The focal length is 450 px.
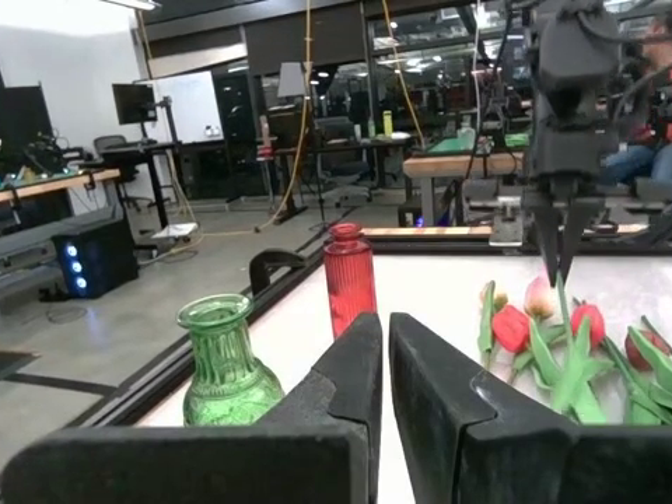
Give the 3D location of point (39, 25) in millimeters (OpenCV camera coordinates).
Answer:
(-2649, -2023, 4068)

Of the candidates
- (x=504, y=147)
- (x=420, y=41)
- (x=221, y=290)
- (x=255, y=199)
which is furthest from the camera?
(x=255, y=199)

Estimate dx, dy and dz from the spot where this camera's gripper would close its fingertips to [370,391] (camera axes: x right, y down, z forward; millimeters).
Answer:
(-7, 1, -42)

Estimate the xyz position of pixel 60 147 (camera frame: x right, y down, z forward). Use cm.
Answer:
(-220.6, -83.6, 364.4)

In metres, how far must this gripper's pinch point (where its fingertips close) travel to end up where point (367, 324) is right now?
0.01

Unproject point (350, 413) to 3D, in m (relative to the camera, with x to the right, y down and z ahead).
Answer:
(0.002, 0.022, 0.061)

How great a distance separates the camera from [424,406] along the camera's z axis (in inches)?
2.86

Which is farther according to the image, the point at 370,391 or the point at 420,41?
the point at 420,41

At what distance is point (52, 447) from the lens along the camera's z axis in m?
0.04

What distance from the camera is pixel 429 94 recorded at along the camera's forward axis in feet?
15.60

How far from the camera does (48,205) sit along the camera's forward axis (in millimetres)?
3397

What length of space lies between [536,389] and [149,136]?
4.61m

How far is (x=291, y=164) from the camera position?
15.433 ft

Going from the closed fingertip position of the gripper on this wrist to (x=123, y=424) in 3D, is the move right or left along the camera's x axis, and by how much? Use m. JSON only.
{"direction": "left", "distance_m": 0.197}

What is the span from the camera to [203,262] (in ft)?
12.44

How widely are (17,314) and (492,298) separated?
141.39 inches

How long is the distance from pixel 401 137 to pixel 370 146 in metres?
0.30

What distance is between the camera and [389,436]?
35.2 centimetres

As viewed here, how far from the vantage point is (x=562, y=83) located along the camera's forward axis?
353 mm

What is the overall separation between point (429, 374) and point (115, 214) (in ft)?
12.84

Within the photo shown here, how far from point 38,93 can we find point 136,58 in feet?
4.75

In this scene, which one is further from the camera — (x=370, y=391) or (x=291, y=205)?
(x=291, y=205)

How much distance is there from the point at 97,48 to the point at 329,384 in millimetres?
5560

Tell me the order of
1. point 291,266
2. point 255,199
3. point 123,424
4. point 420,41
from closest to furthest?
point 123,424 → point 291,266 → point 420,41 → point 255,199

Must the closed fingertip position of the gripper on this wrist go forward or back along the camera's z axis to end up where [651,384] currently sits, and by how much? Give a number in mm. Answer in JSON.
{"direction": "forward", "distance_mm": 245}

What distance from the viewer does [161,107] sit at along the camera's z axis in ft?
13.33

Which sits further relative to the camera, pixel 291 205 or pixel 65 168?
pixel 291 205
